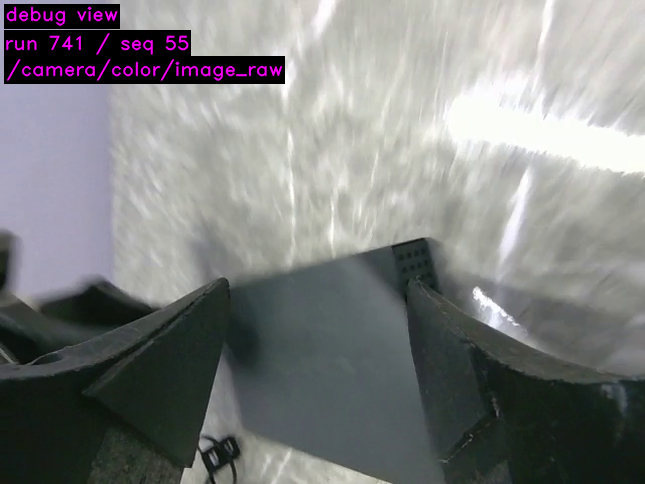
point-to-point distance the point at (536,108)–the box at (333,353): 133 millimeters.
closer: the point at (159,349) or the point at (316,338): The point at (159,349).
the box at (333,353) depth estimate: 190 millimeters.
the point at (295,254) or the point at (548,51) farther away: The point at (295,254).
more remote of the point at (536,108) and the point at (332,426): The point at (332,426).
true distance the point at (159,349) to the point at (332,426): 134 millimeters.
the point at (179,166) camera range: 334 millimeters.
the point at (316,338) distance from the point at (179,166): 213 millimeters.
